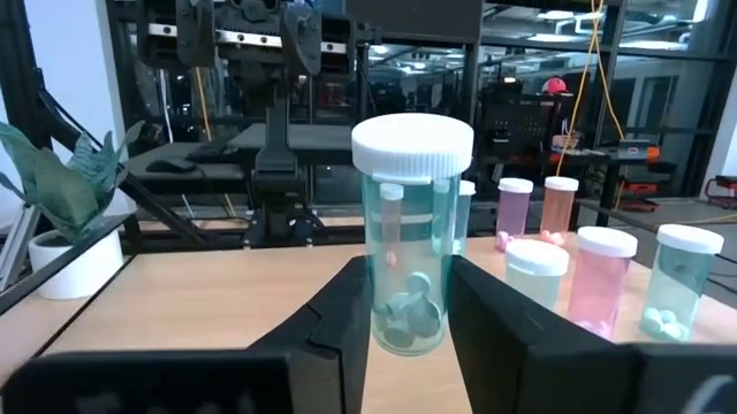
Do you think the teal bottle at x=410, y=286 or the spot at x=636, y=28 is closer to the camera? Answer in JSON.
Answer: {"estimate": "teal bottle at x=410, y=286"}
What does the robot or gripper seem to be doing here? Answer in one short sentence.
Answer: It is holding up one of several small tinted containers at a table.
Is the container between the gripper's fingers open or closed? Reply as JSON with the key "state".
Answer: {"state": "closed"}
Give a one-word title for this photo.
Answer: Grasp
